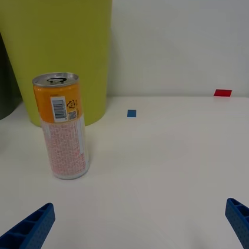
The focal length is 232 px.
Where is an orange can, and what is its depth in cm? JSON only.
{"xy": [60, 125], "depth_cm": 26.8}
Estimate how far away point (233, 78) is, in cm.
58.7
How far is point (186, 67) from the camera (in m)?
0.567
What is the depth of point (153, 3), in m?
0.488
